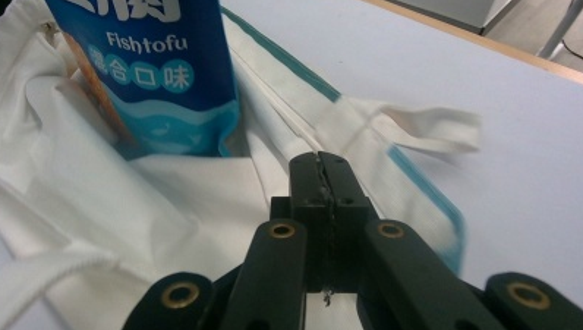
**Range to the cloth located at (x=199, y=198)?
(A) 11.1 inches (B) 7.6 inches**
B

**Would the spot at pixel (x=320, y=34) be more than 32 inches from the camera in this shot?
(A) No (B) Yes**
A

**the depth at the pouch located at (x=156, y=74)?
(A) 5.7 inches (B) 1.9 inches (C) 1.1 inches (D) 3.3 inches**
A

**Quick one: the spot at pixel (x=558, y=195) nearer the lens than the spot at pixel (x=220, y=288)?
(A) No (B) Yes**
A

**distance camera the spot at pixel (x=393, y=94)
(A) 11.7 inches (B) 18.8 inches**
A

